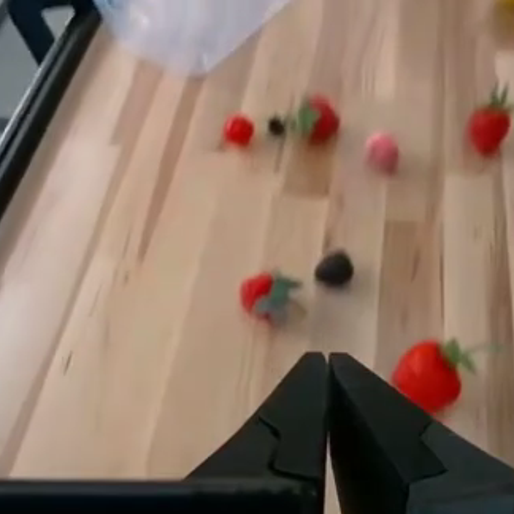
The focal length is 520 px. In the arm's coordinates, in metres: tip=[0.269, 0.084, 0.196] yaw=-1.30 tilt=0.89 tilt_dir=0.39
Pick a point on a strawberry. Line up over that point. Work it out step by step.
Strawberry: pixel (490, 118)
Where the gripper would land: (360, 512)
Error right in the image ≈ 0.115 m
Error up in the image ≈ 0.266 m
Image right, in the arm's axes = (cos(yaw), sin(yaw)) = (cos(-1.30), sin(-1.30)) = (0.267, -0.964)
Image up, in the arm's axes = (-sin(yaw), cos(yaw)) = (0.964, 0.267)
Move = error right × image right + error up × image up = 0.115 × (0.267, -0.964) + 0.266 × (0.964, 0.267) = (0.287, -0.040) m
New position = tip + move = (0.269, 0.084) + (0.287, -0.040) = (0.556, 0.044) m
Distance to move = √(0.287² + (-0.040)²) = 0.290 m
Lined up to begin with (within 0.02 m)? 0.290 ≥ 0.02, so no
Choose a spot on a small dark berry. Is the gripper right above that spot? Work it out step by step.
Small dark berry: pixel (335, 268)
Where the gripper would land: (360, 512)
Error right in the image ≈ -0.006 m
Error up in the image ≈ 0.149 m
Image right, in the arm's axes = (cos(yaw), sin(yaw)) = (cos(-1.30), sin(-1.30)) = (0.267, -0.964)
Image up, in the arm's axes = (-sin(yaw), cos(yaw)) = (0.964, 0.267)
Move = error right × image right + error up × image up = -0.006 × (0.267, -0.964) + 0.149 × (0.964, 0.267) = (0.142, 0.046) m
New position = tip + move = (0.269, 0.084) + (0.142, 0.046) = (0.411, 0.130) m
Distance to move = √(0.142² + 0.046²) = 0.149 m
Lined up (within 0.02 m)? 0.149 ≥ 0.02, so no
